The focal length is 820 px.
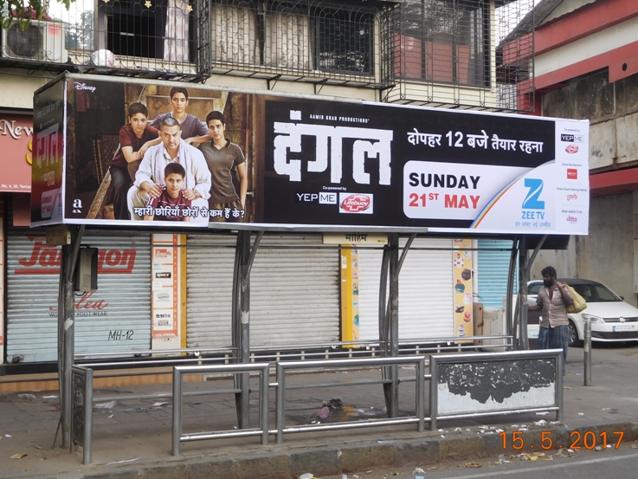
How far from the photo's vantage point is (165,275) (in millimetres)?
13818

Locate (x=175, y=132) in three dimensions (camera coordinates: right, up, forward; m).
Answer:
(-1.47, 1.10, 8.37)

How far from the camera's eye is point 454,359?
920cm

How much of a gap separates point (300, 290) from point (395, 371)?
209 inches

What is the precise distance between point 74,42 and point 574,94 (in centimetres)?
1534

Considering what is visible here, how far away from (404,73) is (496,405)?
759cm

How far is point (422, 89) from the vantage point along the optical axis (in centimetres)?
1562

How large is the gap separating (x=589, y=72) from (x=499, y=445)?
15751 mm

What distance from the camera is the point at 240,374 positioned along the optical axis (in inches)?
359

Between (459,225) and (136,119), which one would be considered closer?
(136,119)

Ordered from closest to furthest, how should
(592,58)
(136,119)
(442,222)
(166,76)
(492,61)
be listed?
1. (136,119)
2. (442,222)
3. (166,76)
4. (492,61)
5. (592,58)

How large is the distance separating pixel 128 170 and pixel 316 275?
7.20 metres

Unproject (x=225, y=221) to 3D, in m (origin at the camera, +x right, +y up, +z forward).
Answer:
(-0.99, 0.19, 8.63)

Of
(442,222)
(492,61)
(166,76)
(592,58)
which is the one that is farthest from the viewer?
(592,58)

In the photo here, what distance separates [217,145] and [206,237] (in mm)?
5839

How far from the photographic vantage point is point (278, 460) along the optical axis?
7956 mm

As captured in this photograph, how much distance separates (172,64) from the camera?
524 inches

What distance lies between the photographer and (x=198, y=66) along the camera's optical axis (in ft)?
43.5

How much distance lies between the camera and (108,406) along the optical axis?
11063 mm

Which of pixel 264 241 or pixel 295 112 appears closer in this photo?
pixel 295 112

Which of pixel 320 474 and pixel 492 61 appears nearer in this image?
pixel 320 474

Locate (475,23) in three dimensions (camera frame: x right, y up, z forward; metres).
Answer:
(3.13, 4.31, 16.28)

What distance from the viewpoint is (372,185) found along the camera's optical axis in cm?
935
